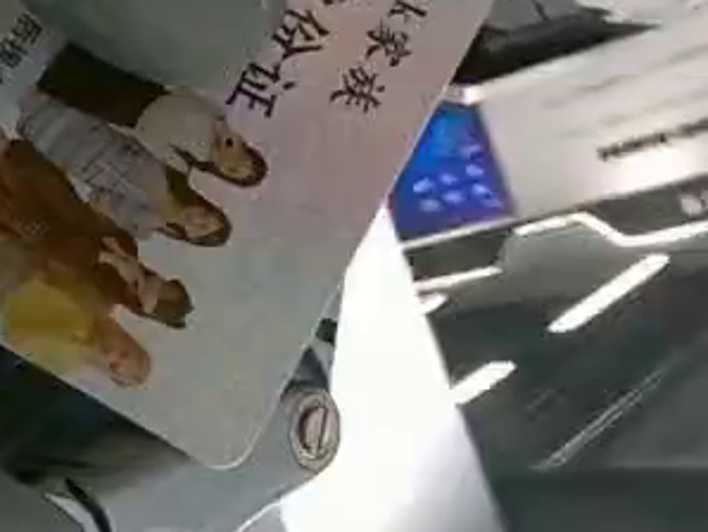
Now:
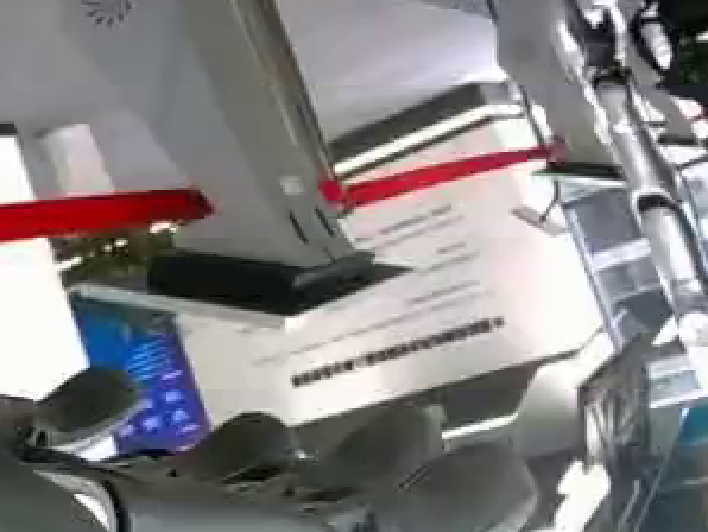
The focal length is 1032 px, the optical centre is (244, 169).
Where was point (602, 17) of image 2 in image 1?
out of view
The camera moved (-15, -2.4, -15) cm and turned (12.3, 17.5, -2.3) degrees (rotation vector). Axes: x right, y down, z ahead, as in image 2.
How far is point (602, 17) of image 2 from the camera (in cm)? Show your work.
Same point in image 1: out of view, so can't triangulate
Estimated depth ≈ 225.5 cm
